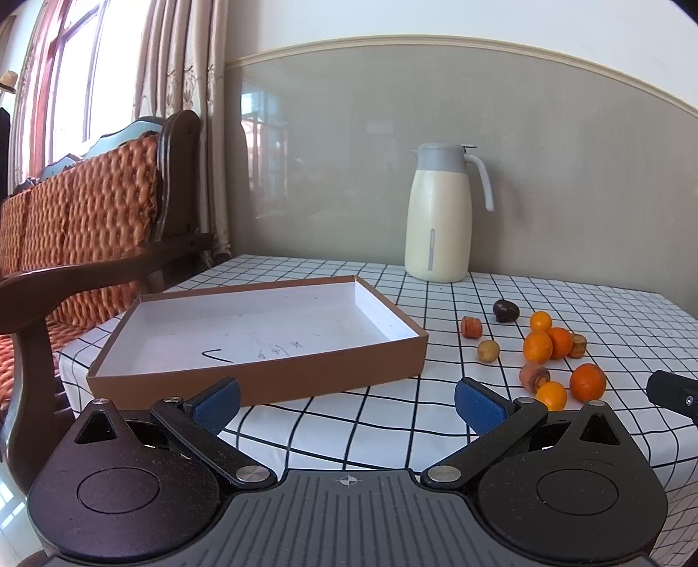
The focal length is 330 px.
> Can you tell if the surface at (199,216) is closer to the camera than the surface at (546,242)? Return a boolean.
false
> What's the length of the vector from the surface at (199,216) to the surface at (623,254)? Use metres.
1.123 metres
> For this image, determine the depth of the surface at (295,338). Use metres.
0.397 metres
> depth of the surface at (109,406)
Use metres.
0.075 metres
